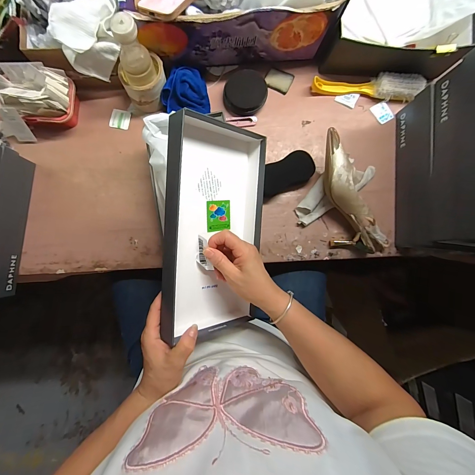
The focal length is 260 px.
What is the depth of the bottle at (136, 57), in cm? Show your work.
Edge pixels: (125, 11), (150, 113)
Physical size parallel to the image plane ≈ 20.1 cm
Size in the image = √((150 - 125)² + (113 - 11)²) = 105 px
Distance = focal length × physical size / size in the image = 260 × 20.1 / 105 = 49.8 cm
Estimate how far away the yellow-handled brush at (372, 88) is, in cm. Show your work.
Edge pixels: (312, 80), (425, 88)
Physical size parallel to the image plane ≈ 24.3 cm
Size in the image = √((425 - 312)² + (88 - 80)²) = 113 px
Distance = focal length × physical size / size in the image = 260 × 24.3 / 113 = 55.9 cm
